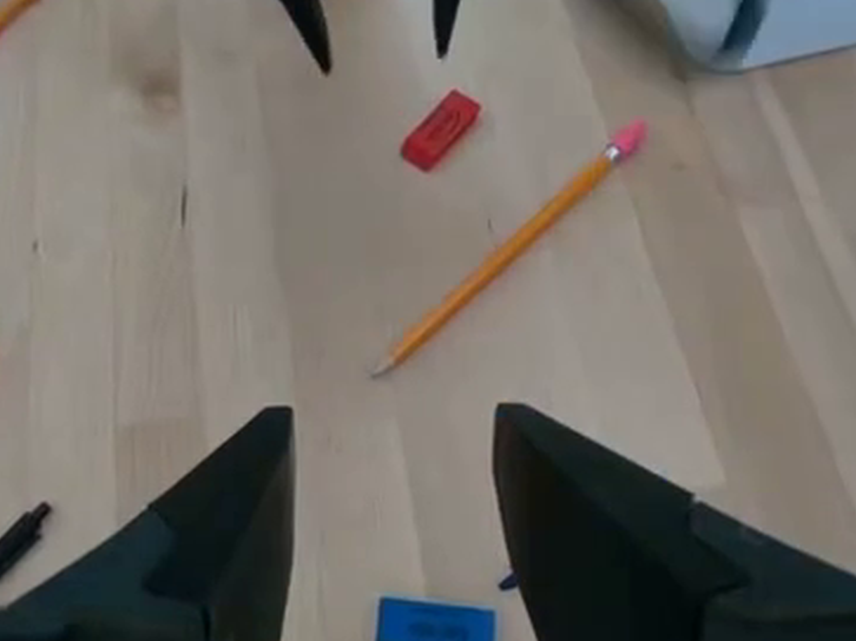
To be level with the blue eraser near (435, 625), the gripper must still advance 16 centimeters.
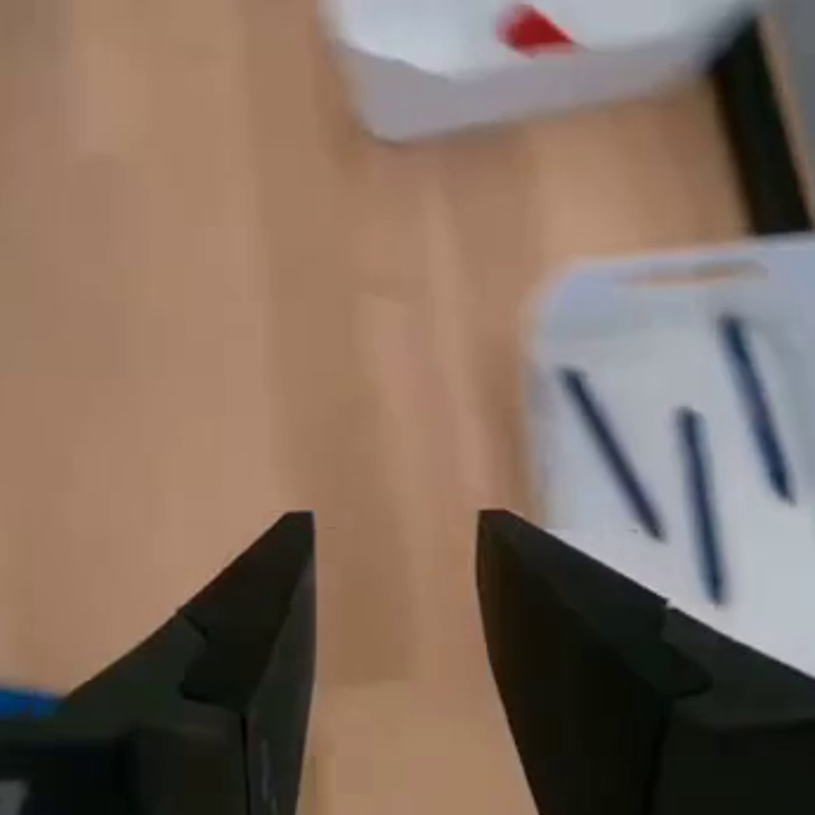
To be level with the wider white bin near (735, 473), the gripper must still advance 22 centimeters.
